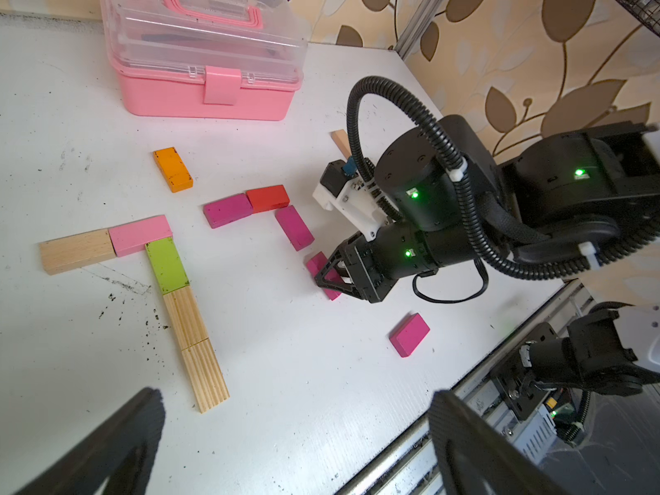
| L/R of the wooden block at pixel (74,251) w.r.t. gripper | Left. |
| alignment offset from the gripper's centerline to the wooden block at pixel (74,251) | 22.9 centimeters to the left; 4.4 centimeters down. |
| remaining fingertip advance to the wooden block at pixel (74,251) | 18.8 centimeters. |
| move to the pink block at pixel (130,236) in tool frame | 18.7 centimeters to the left; 4.1 centimeters down; 21.6 centimeters forward. |
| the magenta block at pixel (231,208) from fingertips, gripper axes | 8.8 centimeters to the left; 3.7 centimeters down; 28.7 centimeters forward. |
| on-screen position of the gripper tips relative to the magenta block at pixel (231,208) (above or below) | Below. |
